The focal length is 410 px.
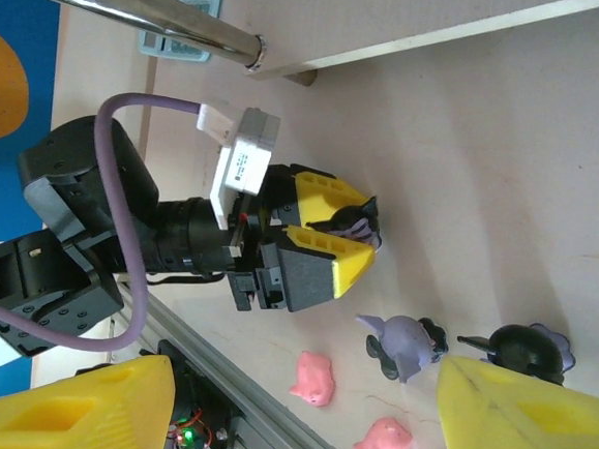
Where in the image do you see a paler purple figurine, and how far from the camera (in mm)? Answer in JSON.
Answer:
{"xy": [407, 345], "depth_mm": 252}

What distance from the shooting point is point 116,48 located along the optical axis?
2.176 feet

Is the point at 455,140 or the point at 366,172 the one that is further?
the point at 366,172

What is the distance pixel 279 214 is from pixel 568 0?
0.222 meters

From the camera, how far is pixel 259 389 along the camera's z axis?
0.436m

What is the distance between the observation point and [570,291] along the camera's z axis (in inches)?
9.06

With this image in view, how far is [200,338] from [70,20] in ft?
1.684

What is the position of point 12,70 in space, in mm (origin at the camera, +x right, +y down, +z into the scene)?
(-410, -220, 581)

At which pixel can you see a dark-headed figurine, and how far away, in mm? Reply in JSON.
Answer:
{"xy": [525, 350], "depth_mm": 207}

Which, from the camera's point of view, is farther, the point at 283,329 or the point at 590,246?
the point at 283,329

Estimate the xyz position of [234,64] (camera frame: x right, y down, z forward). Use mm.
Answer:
(-78, -192, 489)

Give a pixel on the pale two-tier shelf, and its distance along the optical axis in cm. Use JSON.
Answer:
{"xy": [437, 13], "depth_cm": 22.8}

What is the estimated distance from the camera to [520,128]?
0.253 metres

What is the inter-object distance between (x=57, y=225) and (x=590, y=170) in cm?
31.1

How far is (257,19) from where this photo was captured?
1.153ft

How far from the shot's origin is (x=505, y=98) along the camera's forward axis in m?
0.261

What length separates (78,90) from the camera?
641mm

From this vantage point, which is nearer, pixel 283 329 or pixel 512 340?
pixel 512 340

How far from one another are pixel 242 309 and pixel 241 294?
1.5 centimetres

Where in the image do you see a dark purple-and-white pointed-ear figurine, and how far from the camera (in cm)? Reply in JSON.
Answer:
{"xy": [360, 223], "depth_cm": 28.3}

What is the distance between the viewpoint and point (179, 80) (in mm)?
592
